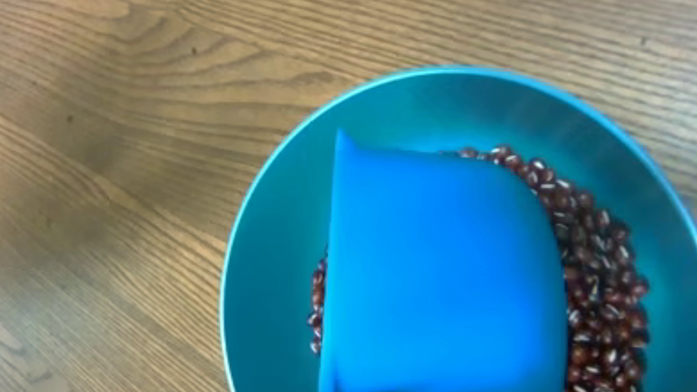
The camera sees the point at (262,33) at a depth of 35.7 cm.
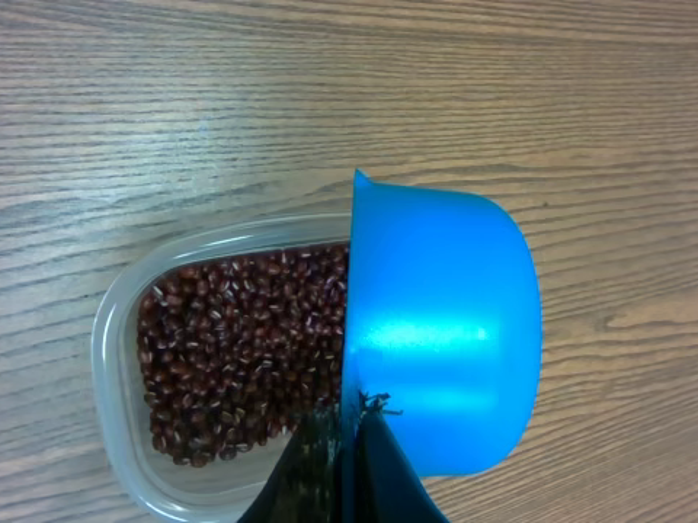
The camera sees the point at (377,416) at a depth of 8.6 cm.
